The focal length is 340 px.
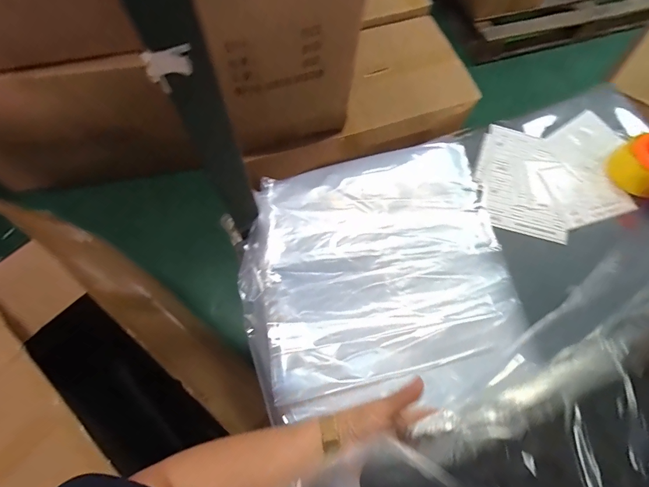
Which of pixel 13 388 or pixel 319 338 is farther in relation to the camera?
pixel 13 388

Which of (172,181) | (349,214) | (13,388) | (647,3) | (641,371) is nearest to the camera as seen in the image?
(641,371)

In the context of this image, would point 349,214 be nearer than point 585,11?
Yes

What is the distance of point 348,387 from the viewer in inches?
18.43

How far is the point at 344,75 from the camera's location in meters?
0.758

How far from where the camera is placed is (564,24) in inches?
62.89

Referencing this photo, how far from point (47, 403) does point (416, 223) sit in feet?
2.750

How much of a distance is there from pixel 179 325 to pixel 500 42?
1.884m

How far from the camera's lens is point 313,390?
0.463 metres

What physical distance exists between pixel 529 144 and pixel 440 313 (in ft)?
1.190

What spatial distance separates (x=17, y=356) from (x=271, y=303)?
60.1 centimetres

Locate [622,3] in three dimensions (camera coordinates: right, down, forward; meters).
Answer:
(1.324, -1.068, 1.532)

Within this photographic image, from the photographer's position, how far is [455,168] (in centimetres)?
57.7

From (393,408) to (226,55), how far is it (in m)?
0.605

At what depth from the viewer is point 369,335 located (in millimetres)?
494

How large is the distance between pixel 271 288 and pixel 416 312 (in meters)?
0.218

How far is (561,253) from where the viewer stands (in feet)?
1.811

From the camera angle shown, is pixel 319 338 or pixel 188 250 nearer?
pixel 319 338

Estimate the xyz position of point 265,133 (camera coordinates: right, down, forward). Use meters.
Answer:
(-0.144, -0.269, 0.840)

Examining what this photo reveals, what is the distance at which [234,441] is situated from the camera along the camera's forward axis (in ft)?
1.205

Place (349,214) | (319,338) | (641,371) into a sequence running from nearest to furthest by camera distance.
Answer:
1. (641,371)
2. (319,338)
3. (349,214)

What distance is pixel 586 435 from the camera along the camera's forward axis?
19.4 cm

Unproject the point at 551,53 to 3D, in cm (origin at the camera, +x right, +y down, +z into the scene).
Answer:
(112.6, -93.9, 170.6)
